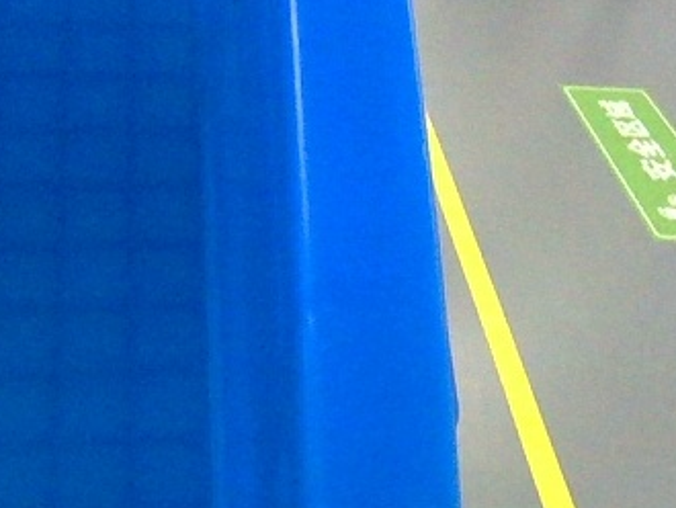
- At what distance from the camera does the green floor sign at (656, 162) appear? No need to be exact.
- 216 cm, roughly.
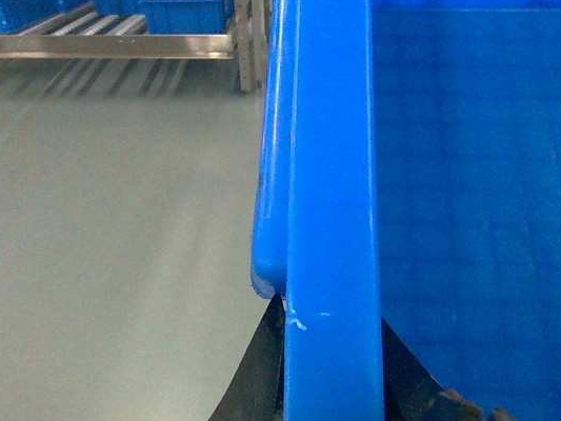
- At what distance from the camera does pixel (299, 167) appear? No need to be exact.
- 7 cm, roughly.
